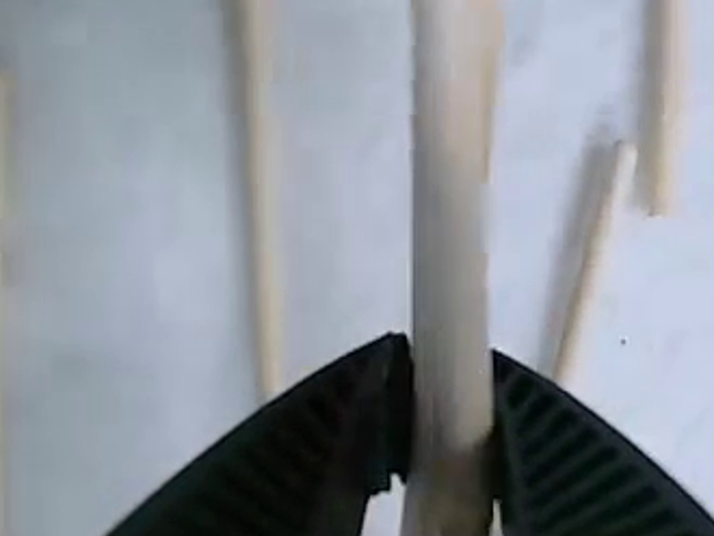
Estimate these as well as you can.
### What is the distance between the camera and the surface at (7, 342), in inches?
7.7 in

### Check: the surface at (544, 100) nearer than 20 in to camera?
yes

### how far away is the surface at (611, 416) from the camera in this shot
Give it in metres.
0.192 m

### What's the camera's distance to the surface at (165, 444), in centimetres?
19.9 cm

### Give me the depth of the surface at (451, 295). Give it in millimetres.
126 mm

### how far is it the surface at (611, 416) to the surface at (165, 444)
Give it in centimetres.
8.8 cm

